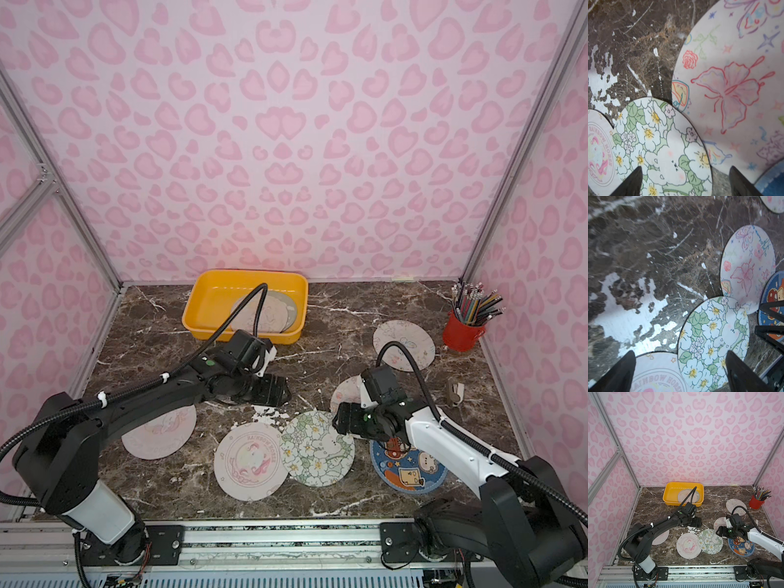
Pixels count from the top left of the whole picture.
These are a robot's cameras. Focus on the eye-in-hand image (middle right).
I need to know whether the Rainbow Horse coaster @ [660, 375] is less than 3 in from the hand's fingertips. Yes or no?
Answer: no
